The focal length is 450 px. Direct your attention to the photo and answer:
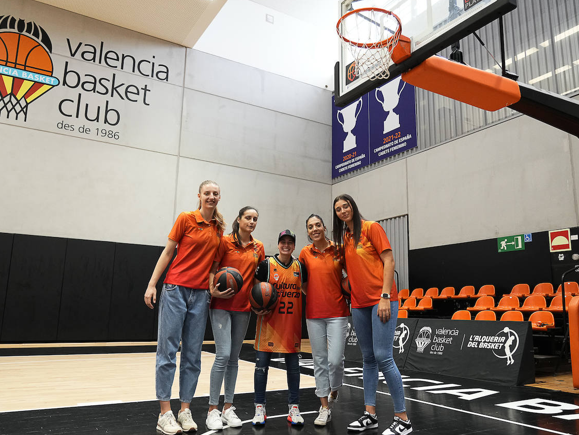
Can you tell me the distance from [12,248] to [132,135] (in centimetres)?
362

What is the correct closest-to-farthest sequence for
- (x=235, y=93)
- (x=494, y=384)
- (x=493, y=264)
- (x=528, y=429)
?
(x=528, y=429)
(x=494, y=384)
(x=493, y=264)
(x=235, y=93)

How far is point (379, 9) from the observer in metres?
4.11

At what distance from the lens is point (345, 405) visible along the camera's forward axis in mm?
3922

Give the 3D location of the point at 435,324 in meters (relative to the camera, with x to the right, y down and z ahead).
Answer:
(2.06, 1.51, 6.25)

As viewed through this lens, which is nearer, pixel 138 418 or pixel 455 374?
pixel 138 418

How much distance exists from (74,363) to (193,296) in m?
4.66

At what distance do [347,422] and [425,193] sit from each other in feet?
26.7

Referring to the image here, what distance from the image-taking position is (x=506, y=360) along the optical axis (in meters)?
5.12

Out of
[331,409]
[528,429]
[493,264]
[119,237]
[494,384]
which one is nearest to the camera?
[528,429]

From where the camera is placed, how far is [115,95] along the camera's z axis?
36.1 feet

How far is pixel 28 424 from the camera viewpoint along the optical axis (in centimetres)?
315

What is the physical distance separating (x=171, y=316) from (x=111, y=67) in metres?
9.80

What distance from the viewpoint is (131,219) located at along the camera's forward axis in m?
10.8

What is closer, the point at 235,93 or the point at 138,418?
the point at 138,418

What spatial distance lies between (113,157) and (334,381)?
917 centimetres

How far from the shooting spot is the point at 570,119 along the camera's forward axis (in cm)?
438

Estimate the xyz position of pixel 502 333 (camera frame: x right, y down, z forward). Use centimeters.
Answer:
(257, 140, 531)

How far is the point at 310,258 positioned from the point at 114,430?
5.84 feet

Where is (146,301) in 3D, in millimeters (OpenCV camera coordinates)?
(-918, 539, 2902)

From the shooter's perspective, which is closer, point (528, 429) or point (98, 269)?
point (528, 429)

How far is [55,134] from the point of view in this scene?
10234mm

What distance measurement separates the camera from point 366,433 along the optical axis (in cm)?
298
